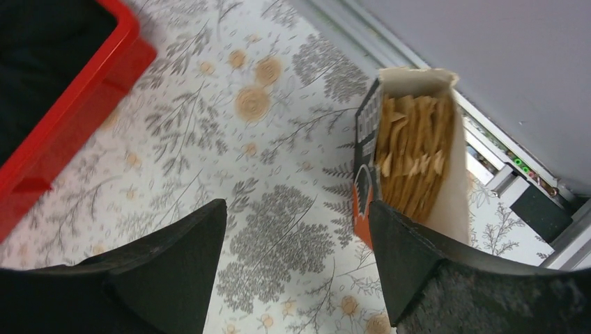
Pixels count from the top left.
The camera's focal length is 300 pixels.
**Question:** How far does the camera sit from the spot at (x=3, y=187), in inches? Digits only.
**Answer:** 11.1

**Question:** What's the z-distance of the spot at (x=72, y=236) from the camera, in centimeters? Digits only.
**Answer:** 35.6

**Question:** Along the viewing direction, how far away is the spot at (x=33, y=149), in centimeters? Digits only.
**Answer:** 27.9

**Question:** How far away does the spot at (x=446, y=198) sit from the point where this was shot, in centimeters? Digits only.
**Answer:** 21.9

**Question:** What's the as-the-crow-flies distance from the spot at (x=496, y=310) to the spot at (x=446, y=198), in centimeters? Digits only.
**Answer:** 18.0

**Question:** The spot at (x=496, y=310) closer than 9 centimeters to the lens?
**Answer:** Yep

